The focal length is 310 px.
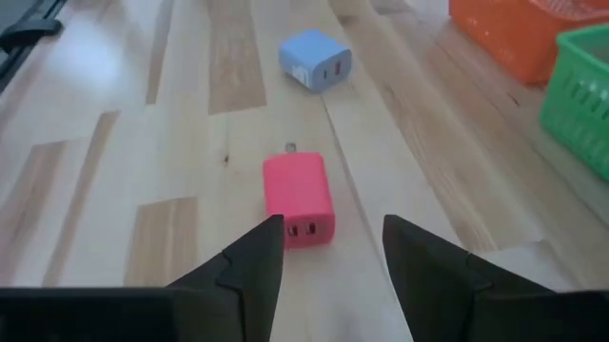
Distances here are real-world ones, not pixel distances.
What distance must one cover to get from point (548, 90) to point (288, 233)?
0.622ft

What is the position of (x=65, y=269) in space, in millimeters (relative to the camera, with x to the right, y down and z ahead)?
(-129, 51, 165)

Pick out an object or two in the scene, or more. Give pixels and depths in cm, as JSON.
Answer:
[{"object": "pink block", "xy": [299, 199], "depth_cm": 14.5}]

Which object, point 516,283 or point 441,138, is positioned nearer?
point 516,283

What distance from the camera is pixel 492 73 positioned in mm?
249

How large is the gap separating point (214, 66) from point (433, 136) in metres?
0.196

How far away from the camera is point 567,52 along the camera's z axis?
0.572ft

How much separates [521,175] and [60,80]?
1.241 ft

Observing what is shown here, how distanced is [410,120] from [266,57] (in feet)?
0.472

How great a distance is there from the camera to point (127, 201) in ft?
0.626

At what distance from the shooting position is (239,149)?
21.3 cm

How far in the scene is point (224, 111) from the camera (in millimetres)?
239

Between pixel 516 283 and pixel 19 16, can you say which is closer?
pixel 516 283

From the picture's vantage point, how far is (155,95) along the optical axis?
0.258m

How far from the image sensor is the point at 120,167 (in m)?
0.209

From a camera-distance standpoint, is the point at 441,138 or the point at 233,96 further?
the point at 233,96

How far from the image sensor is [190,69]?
278 millimetres

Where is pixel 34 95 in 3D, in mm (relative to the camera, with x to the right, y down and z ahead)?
(-237, -69, 269)
